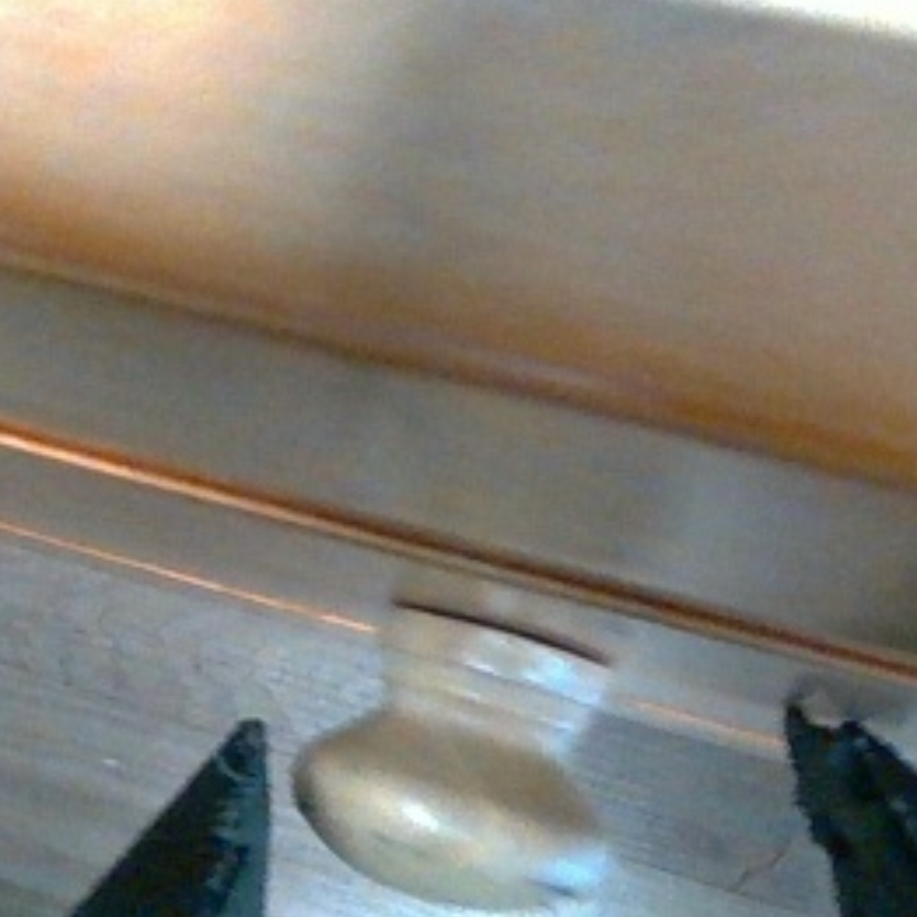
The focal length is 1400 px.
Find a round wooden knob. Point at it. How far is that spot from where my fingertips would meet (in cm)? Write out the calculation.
Where the fingertips would meet: pixel (520, 754), depth ≈ 10.0 cm
Round wooden knob: pixel (453, 796), depth ≈ 10.2 cm
Forward = object depth - fingertip depth = 10.2 - 10.0 = 0.2 cm
Right of the fingertips ≈ -0.5 cm
Down from the fingertips ≈ 0.4 cm
Distance = sqrt(forward^2 + right^2 + down^2) = sqrt(0.2^2 + (-0.5)^2 + 0.4^2) = 0.7 cm
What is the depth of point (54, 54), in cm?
6.3
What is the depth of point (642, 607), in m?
0.098
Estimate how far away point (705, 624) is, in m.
0.098
